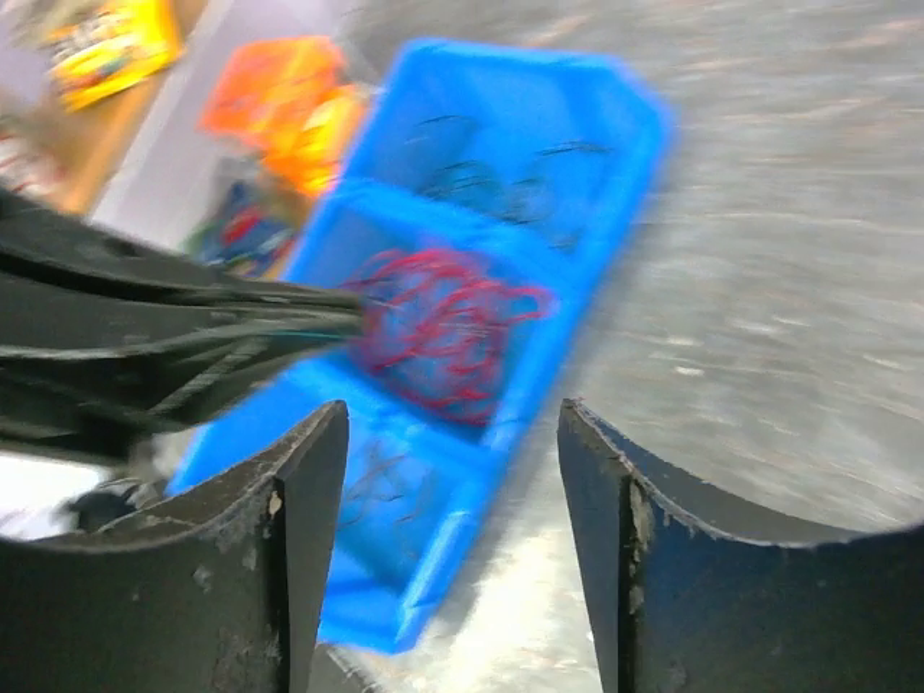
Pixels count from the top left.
Give me the side offset to the glossy blue bin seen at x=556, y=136, measured from the fingertips. -> My estimate is 9.5 cm to the right.
If the gripper were to line up with the red coil, would it shift left or right? -> Should be left.
Tool tip moves 20 cm along its heading. Still short of the red coil afterwards? Write 1 for yes and 0 for no. -> 1
Report the distance the glossy blue bin lies ahead of the fingertips along the gripper's heading. -> It's 39.1 cm.
